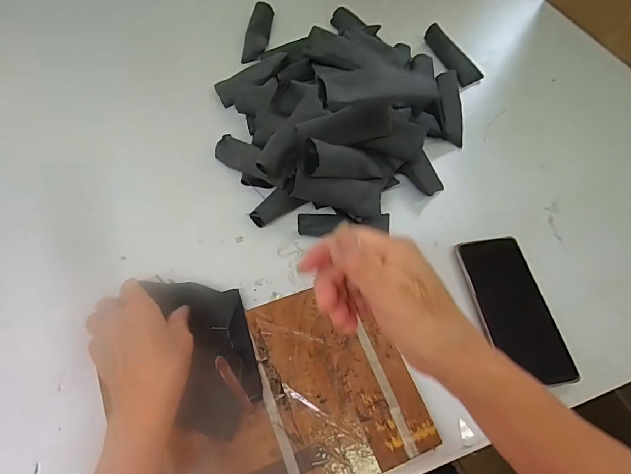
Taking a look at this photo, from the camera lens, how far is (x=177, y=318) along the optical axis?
1.132 feet

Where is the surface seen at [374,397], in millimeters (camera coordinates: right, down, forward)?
(54, 151, 372)

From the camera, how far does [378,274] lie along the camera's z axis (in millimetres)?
230

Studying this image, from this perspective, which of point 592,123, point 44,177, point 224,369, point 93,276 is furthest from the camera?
point 592,123

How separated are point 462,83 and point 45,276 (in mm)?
583

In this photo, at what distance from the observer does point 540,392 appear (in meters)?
0.23

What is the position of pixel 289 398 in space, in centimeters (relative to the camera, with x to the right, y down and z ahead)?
(-2.5, 14.9, 35.9)

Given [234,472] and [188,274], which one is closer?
[234,472]

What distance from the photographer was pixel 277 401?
356mm

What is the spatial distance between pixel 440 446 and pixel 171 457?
0.24m

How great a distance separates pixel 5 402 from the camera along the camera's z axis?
13.10 inches

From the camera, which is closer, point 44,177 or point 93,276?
point 93,276

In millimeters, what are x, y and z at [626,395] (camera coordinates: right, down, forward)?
(854, 438, 1145)

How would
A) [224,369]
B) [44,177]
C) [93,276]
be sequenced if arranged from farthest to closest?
[44,177]
[93,276]
[224,369]

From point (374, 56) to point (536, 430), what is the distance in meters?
0.42

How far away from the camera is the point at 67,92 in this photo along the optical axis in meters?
0.54

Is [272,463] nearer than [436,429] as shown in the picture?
Yes

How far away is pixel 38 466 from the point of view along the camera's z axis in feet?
1.04

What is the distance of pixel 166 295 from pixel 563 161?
52.7cm

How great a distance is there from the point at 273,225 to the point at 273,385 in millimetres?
175

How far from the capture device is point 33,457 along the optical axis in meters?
0.32

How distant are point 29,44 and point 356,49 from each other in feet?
1.61

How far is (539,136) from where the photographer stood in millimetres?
571
